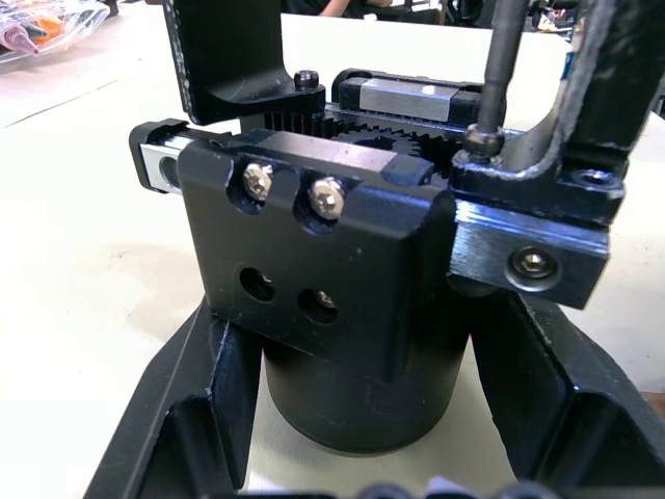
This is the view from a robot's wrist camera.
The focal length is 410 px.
- How far away from the viewer does the spot at (195, 113) sit in cm?
- approx. 7.0 cm
- How far away from the viewer does the spot at (639, 333) sit in cm?
- approx. 11.8 cm
- How far away from the viewer does the spot at (98, 414) sit in cm?
- approx. 9.3 cm
- How far away from the viewer does the spot at (17, 382) sit in cm?
- approx. 9.9 cm
- How far away from the viewer does the spot at (4, 142) sit in cm?
- approx. 21.3 cm
